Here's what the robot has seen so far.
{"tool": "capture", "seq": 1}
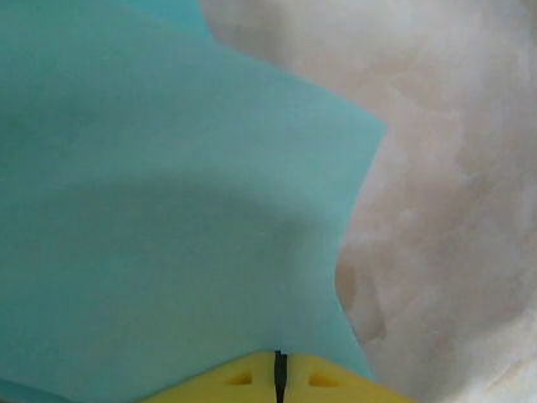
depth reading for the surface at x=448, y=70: 10.9 cm.
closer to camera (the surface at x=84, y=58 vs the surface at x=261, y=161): The surface at x=84, y=58.
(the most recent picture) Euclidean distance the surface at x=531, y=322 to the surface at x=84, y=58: 17.1 cm.
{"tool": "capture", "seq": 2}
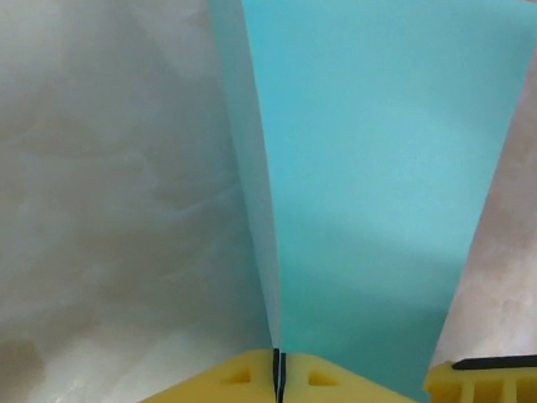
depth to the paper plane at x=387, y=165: 11.0 cm.
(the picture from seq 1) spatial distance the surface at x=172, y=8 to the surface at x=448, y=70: 6.7 cm.
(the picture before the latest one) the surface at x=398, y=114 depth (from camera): 10.2 cm.
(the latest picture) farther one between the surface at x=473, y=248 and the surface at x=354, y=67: The surface at x=473, y=248.
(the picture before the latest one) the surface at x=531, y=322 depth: 17.4 cm.
